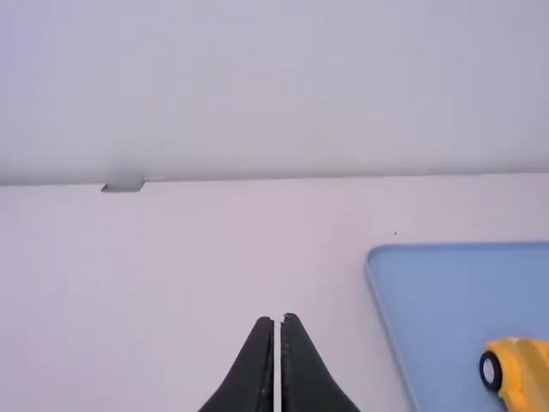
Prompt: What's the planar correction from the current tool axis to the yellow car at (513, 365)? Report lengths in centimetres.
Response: right by 17.6 and down by 13.9

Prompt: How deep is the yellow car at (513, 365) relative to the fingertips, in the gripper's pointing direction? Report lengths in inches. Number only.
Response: 4.1

